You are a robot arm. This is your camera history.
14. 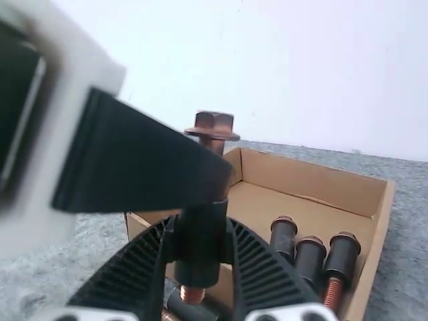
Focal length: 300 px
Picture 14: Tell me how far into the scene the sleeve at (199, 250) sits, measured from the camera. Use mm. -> 115 millimeters
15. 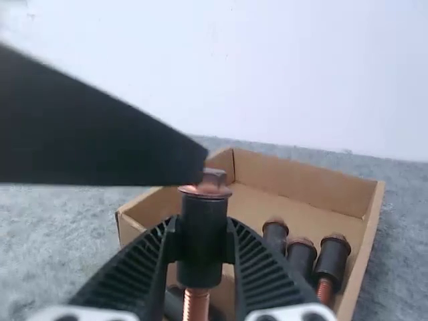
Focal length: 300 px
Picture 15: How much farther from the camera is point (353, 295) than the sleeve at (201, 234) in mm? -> 36 millimeters
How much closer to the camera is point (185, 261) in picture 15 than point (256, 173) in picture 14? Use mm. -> 199 millimeters
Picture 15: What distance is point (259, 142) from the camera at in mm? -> 448 millimeters
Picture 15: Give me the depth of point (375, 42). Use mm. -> 345 millimeters
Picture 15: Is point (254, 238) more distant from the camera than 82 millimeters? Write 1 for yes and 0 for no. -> 1
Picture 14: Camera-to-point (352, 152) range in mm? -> 404 millimeters
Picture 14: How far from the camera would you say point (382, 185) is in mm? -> 249 millimeters
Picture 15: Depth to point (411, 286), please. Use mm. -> 204 millimeters
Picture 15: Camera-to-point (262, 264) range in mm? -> 92 millimeters
